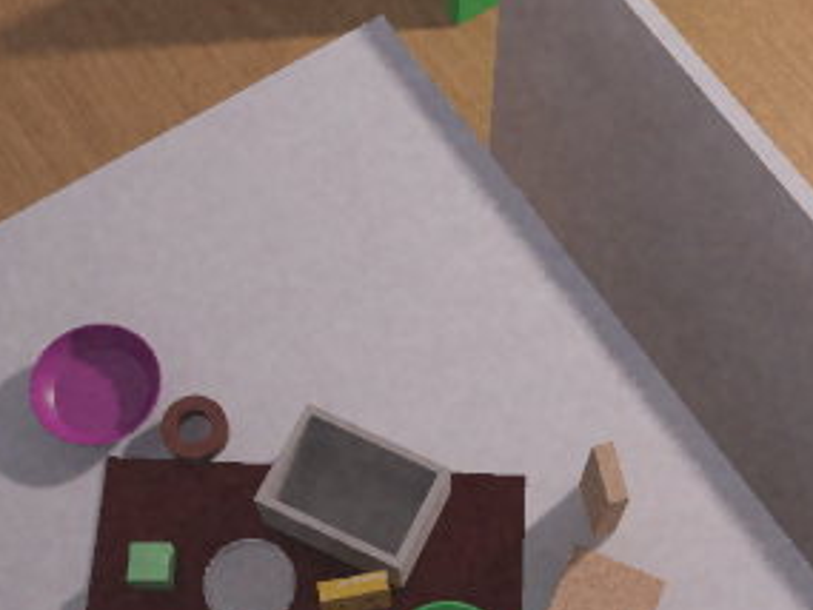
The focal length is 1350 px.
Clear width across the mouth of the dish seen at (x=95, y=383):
113 mm
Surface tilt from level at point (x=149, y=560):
0°
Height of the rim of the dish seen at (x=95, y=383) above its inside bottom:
22 mm
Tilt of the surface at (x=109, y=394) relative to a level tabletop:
0°
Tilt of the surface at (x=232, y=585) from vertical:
90°
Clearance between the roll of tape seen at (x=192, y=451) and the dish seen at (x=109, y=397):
10 mm
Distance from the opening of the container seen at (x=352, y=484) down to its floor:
68 mm
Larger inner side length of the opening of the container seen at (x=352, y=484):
121 mm
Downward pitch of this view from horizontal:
66°
